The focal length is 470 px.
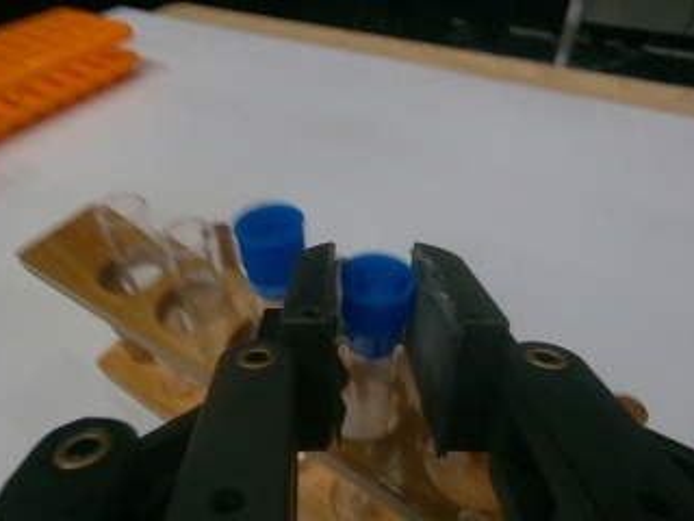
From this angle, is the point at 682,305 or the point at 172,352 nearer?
the point at 172,352

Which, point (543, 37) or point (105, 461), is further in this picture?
point (543, 37)

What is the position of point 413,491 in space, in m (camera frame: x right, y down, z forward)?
(0.012, 0.042, 0.086)

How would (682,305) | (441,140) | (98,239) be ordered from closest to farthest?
1. (98,239)
2. (682,305)
3. (441,140)

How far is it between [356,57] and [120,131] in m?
0.24

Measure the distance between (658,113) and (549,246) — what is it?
18.9cm

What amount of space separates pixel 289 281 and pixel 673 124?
0.39 m

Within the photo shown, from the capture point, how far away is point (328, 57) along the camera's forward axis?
18.99 inches

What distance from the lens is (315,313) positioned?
0.08 metres

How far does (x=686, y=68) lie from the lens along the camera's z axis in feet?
5.67

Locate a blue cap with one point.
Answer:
(378,291)

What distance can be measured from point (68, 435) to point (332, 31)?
0.61 meters

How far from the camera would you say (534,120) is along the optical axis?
374 millimetres

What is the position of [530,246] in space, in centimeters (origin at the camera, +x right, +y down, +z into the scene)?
(10.5, -0.8, 27.6)

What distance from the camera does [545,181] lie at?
1.044ft

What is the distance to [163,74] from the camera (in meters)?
0.48

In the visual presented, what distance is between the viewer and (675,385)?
0.21 metres

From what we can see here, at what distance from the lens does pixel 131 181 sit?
1.125ft
